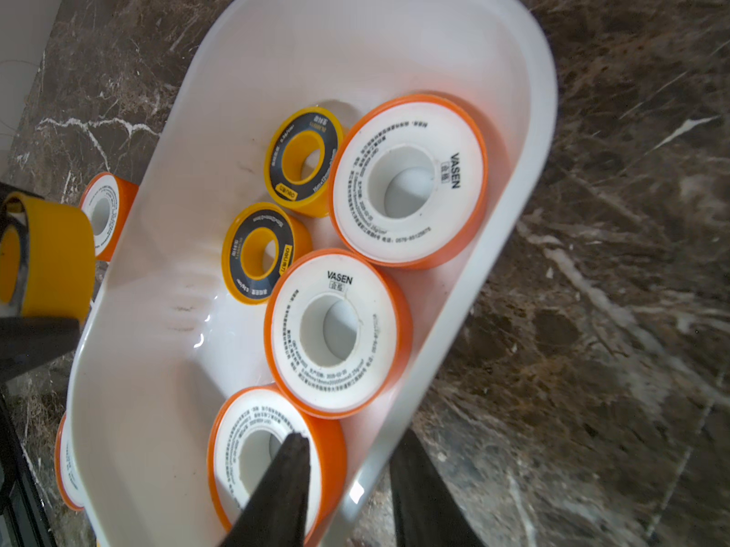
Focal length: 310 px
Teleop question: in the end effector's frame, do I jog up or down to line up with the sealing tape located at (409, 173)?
up
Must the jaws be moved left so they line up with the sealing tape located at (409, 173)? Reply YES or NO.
NO
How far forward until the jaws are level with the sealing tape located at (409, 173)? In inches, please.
3.5 in
